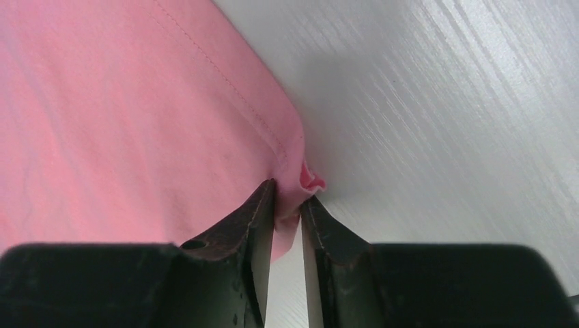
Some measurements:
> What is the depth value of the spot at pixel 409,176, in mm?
About 132 mm.
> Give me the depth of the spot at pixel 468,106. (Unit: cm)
About 11.4 cm.
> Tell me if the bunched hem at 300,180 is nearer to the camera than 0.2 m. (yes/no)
Yes.
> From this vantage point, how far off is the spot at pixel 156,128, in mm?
About 154 mm.
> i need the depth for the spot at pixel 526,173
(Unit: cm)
About 11.9 cm.
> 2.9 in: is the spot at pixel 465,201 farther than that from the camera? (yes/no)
Yes.
